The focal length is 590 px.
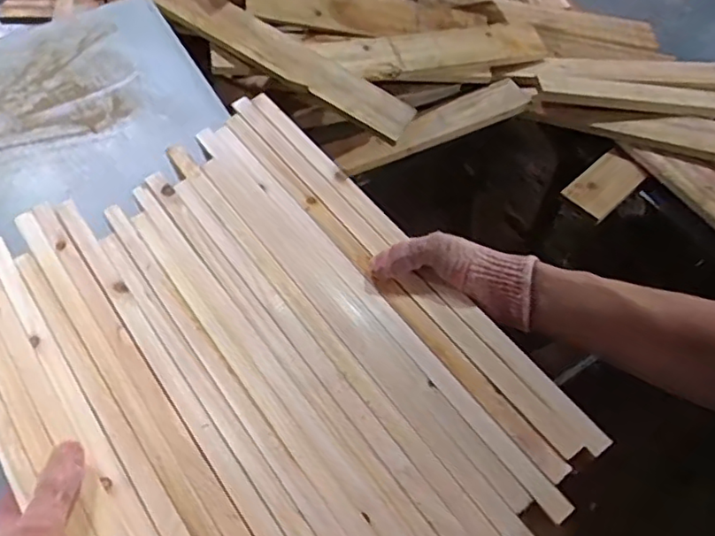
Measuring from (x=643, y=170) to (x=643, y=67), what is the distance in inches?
8.34

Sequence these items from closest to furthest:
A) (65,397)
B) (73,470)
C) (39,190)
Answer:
(73,470)
(65,397)
(39,190)

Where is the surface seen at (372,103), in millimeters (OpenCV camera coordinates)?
(24, -256, 924)

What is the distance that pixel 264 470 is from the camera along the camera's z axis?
1.515 feet

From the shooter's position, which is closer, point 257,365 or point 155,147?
point 257,365

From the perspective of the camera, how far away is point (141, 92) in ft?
2.602

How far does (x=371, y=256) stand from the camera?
0.548m

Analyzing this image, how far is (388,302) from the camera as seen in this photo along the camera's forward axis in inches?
20.88

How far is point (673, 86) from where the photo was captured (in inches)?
41.44

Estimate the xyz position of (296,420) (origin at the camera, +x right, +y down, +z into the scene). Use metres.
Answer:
(-0.050, 0.125, 0.482)

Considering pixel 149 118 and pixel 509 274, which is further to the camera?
pixel 149 118

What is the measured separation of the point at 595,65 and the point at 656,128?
0.625 ft

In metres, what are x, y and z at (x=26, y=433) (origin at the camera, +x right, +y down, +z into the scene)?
(-0.260, 0.130, 0.456)

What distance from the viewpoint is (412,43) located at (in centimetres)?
103.8

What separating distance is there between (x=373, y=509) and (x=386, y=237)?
0.793 feet

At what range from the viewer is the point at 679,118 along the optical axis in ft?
3.328

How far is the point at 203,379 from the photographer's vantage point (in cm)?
50.0

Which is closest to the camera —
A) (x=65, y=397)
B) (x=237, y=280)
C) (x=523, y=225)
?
(x=65, y=397)

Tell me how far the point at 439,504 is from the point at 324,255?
0.785 feet

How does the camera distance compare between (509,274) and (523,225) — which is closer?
(509,274)

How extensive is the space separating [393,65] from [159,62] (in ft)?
1.276

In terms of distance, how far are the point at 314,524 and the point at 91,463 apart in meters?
0.180

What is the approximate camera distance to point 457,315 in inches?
20.38
